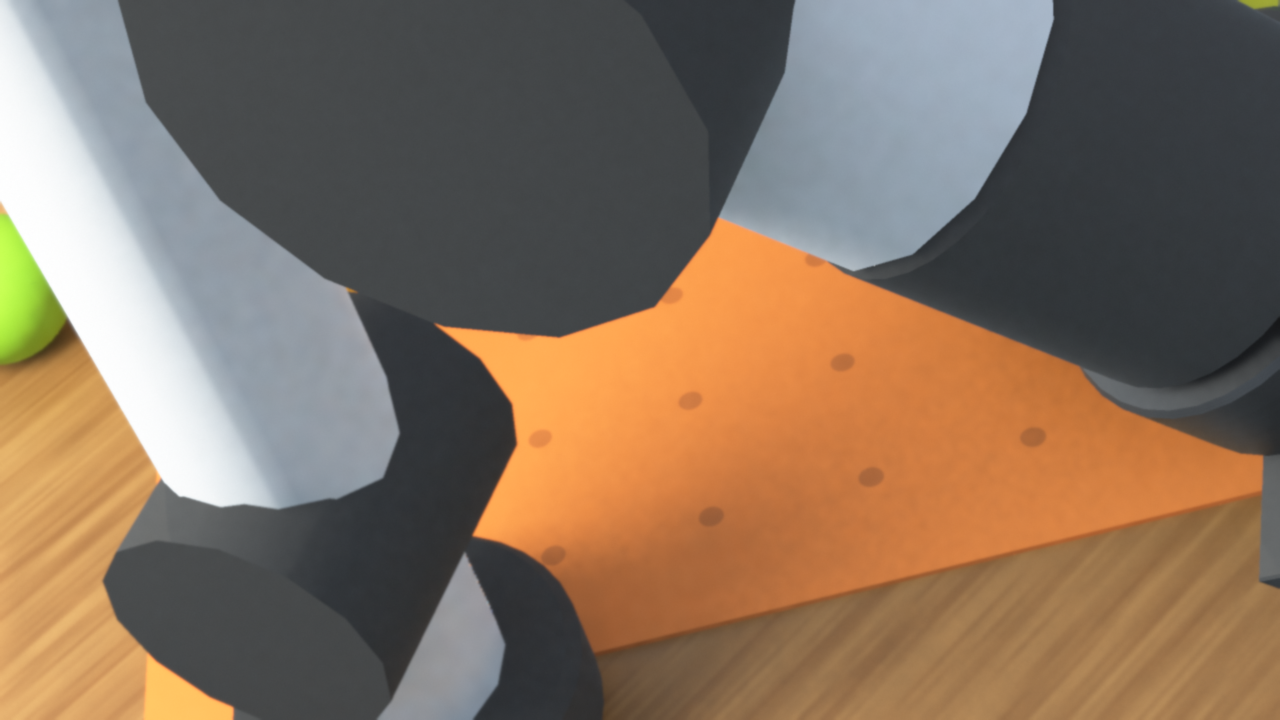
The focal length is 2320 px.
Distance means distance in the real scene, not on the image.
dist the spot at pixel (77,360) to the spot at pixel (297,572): 0.337 m
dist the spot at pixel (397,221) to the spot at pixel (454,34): 0.040 m
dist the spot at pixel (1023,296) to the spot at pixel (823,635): 0.373 m
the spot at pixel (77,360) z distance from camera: 0.899 m
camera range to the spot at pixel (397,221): 0.324 m
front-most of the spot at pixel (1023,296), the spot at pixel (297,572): the spot at pixel (1023,296)
